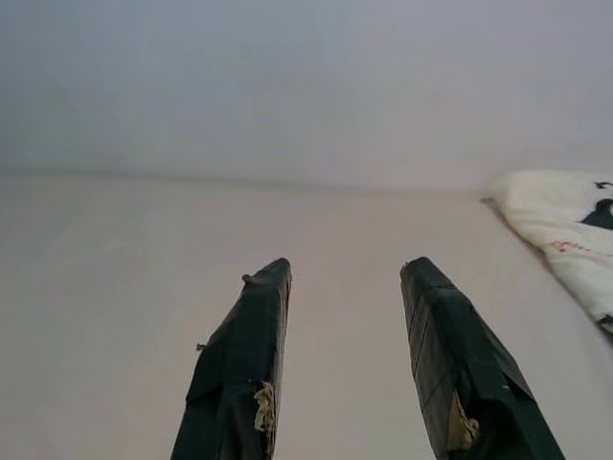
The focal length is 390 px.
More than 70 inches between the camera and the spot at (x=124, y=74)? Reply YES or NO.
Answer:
NO
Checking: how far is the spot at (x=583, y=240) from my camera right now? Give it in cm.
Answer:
Approx. 65.6 centimetres
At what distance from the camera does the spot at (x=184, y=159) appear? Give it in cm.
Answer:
Approx. 88.2 centimetres
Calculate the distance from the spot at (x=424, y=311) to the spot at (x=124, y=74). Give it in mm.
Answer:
Approx. 885 millimetres
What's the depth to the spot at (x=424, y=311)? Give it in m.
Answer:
Approx. 0.084 metres
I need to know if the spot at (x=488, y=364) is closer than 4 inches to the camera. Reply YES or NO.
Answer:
YES
